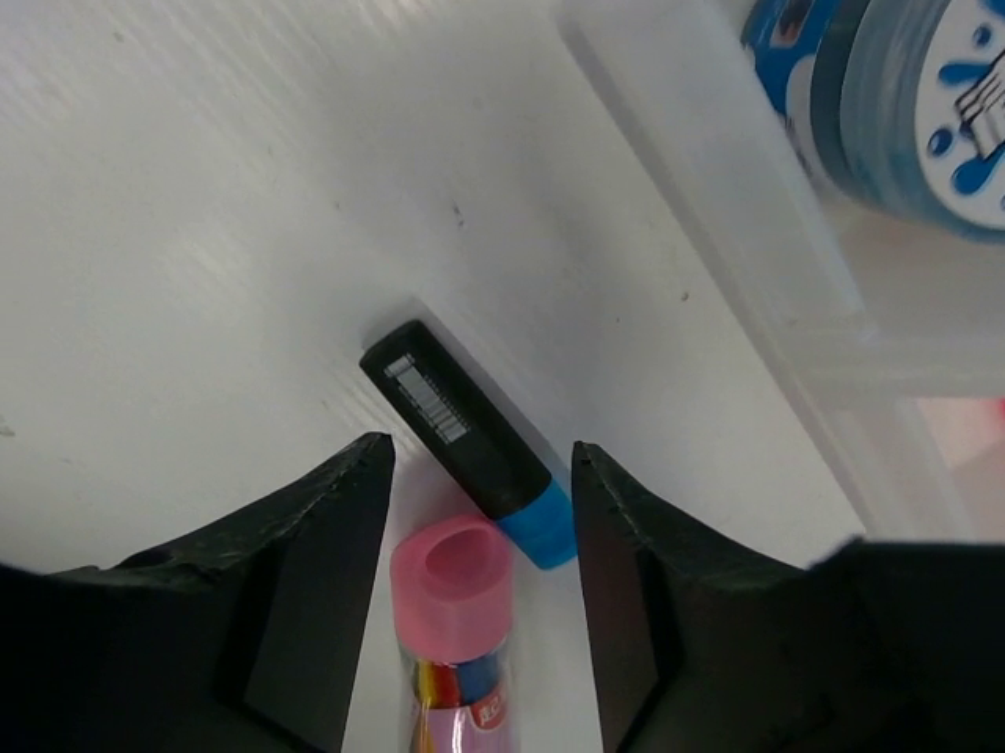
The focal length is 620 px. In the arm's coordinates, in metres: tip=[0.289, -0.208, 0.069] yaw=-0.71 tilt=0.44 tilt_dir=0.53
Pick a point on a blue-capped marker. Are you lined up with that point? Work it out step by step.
Blue-capped marker: pixel (410, 367)
Where the gripper would land: (460, 366)
Offset right in the picture ≈ -0.016 m
Offset up in the picture ≈ 0.002 m
Picture right, in the arm's axes = (cos(yaw), sin(yaw)) = (cos(-0.71), sin(-0.71)) = (0.758, -0.652)
Picture up, in the arm's axes = (-sin(yaw), cos(yaw)) = (0.652, 0.758)
Move = offset right × picture right + offset up × picture up = -0.016 × (0.758, -0.652) + 0.002 × (0.652, 0.758) = (-0.011, 0.012) m
Target = tip + move = (0.289, -0.208) + (-0.011, 0.012) = (0.278, -0.196) m
Distance to move = √((-0.011)² + 0.012²) = 0.016 m
Lined up (within 0.02 m)? 0.016 < 0.02, so yes
